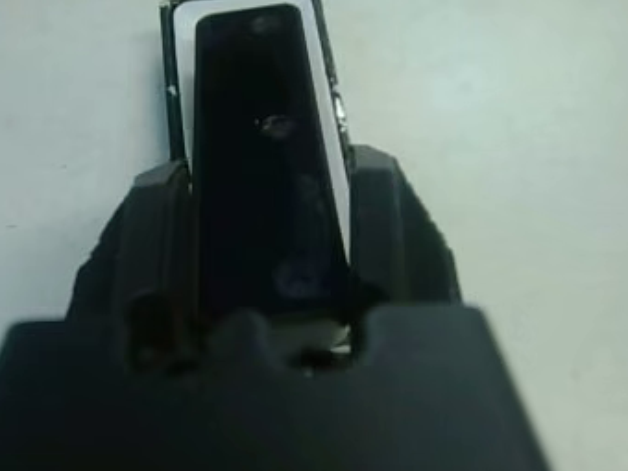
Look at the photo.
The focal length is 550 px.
Q: What's the distance from my viewpoint to the spot at (289, 37) (inches)? Tell me briefly.
A: 6.1 inches.
Q: please estimate depth for the spot at (586, 102)
[inches] Tell me briefly.
A: 7.3 inches from the camera.
Q: Compared to the spot at (591, 366), how much farther from the lens is the spot at (606, 32) (inches)? Tell me briefly.
A: It's 1.1 inches farther away.
Q: How far is the spot at (255, 213) from where the picture was taken (inches)? Tell me briefly.
A: Looks like 5.2 inches.
Q: For this image, determine the depth of the spot at (545, 410). [inches] Tell me briefly.
A: Somewhere near 6.4 inches.
Q: please estimate depth for the spot at (52, 43)
[inches] Tell me briefly.
A: It's about 7.1 inches away.
Q: Using depth, how far is the spot at (545, 410) from the spot at (289, 37) (inches)? Tell me briefly.
A: I'd say 5.0 inches.
Q: If I drew a straight line from the spot at (591, 366) to the spot at (52, 43), how long would it be (inches)? Tell me briefly.
A: The distance is about 7.8 inches.
